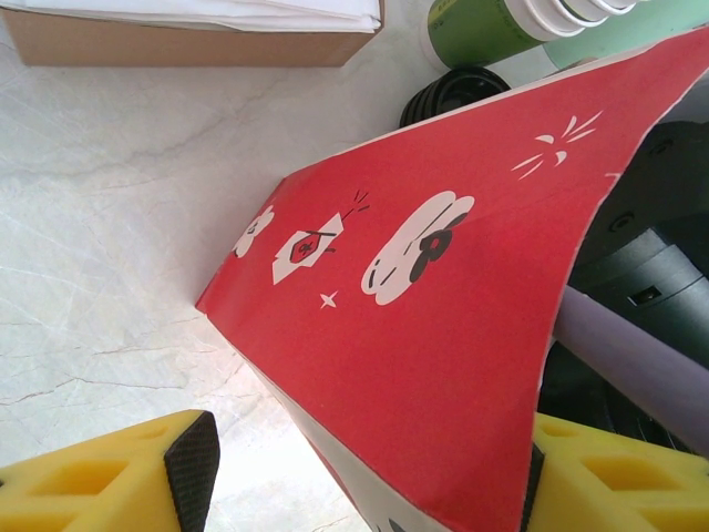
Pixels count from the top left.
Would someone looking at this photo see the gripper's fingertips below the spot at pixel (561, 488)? no
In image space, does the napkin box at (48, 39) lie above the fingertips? yes
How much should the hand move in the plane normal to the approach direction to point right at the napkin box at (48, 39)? 15.0 centimetres left; 8.0 centimetres up
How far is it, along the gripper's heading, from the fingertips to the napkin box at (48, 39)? 17.6 centimetres
